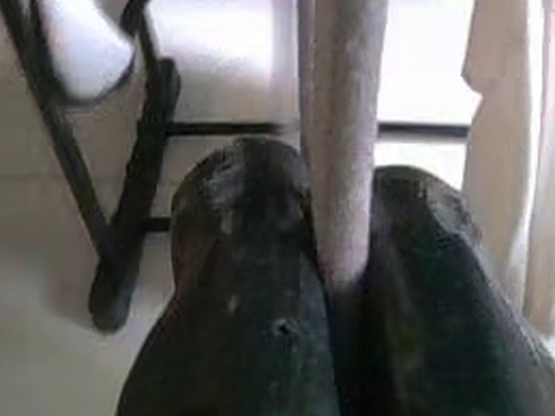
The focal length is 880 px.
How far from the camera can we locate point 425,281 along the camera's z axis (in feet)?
0.23

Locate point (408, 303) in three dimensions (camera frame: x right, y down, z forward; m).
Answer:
(0.010, 0.007, 0.069)

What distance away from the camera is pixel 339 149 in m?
0.07

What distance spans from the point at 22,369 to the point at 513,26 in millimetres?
570

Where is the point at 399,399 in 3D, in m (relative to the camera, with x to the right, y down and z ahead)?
(0.009, 0.014, 0.065)

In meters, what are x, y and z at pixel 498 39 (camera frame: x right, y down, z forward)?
(0.148, -0.114, 0.581)

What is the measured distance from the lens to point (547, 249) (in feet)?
2.14

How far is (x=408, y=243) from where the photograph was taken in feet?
0.24

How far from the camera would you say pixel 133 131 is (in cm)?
104.9

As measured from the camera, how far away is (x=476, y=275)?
0.235ft

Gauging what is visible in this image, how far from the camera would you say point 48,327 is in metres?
0.88

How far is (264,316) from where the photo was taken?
6.7 cm

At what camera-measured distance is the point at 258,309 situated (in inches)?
2.64
